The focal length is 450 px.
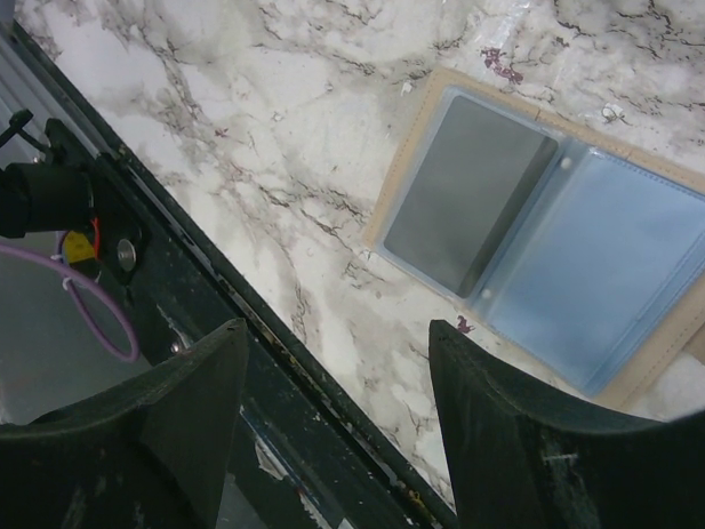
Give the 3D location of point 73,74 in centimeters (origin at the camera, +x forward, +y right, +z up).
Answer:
(44.0, -27.5, 18.7)

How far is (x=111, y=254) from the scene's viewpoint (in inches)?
16.89

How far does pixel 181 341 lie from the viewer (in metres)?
0.388

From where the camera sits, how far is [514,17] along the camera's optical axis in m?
0.206

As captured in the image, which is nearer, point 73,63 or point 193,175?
point 193,175

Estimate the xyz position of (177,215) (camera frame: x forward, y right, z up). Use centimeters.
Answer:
(38.1, -14.9, 4.2)

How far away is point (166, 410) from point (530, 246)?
0.595 feet

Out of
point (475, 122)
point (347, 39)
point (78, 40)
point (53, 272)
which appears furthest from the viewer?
point (53, 272)

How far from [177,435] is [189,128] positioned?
0.311 metres

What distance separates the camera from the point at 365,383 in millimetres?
285

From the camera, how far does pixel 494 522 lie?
79mm

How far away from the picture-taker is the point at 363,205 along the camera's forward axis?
0.267m

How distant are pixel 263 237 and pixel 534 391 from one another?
0.259 metres

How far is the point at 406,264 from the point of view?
0.792 ft

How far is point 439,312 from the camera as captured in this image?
24.8 centimetres

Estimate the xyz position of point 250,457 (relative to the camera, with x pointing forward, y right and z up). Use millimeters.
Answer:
(355, -81, -154)

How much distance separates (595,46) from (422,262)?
12.3 cm

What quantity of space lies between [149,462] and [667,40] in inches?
8.84

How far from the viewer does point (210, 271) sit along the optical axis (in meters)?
0.371

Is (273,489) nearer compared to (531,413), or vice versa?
(531,413)

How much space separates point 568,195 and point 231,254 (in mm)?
237

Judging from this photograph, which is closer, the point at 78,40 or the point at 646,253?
the point at 646,253

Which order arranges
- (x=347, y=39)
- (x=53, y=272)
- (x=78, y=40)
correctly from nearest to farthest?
(x=347, y=39) → (x=78, y=40) → (x=53, y=272)
